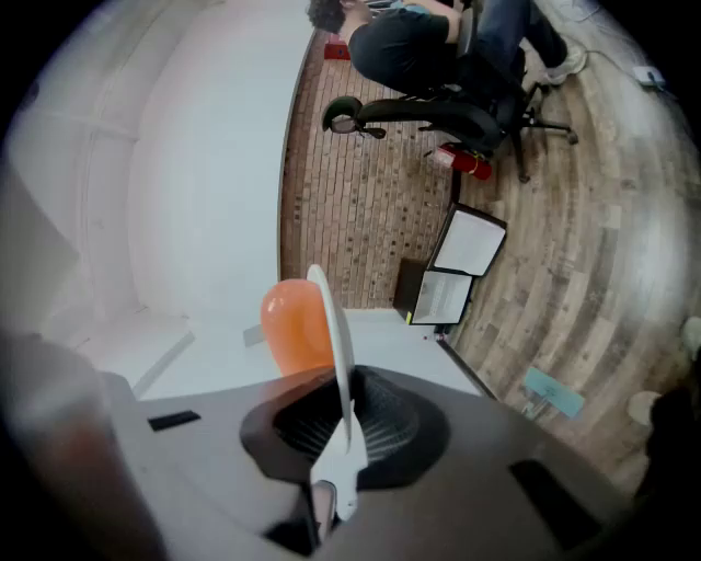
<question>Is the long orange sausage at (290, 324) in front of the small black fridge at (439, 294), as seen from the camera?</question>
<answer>Yes</answer>
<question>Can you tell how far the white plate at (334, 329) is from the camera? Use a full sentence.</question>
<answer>The white plate at (334, 329) has a depth from the camera of 9.8 centimeters.</answer>
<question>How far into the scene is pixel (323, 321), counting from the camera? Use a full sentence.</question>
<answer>The distance from the camera to pixel (323, 321) is 10.6 centimeters.</answer>
